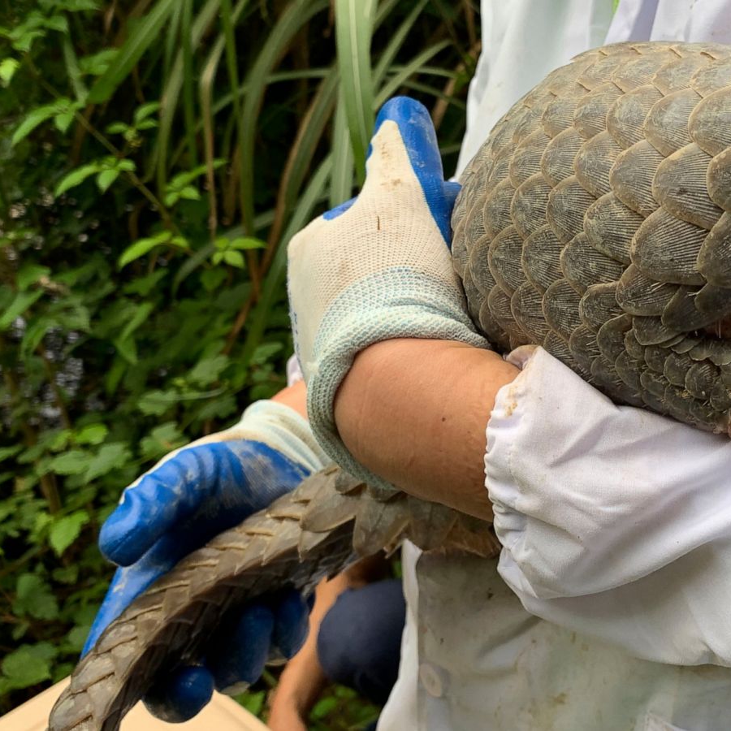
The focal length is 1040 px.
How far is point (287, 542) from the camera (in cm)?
54.6
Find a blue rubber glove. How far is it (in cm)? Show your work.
Position in the image: (378, 268)
Endpoints: (323, 447), (425, 112)
Apparent size = sqrt((425 - 323)^2 + (447 - 112)^2) = 350 px
Real size ≈ 17.0 cm
Distance from the camera = focal length * real size / apparent size = 1040 * 17.0 / 350 = 50.5 cm
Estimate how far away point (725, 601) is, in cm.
39.4
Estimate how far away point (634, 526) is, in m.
0.40
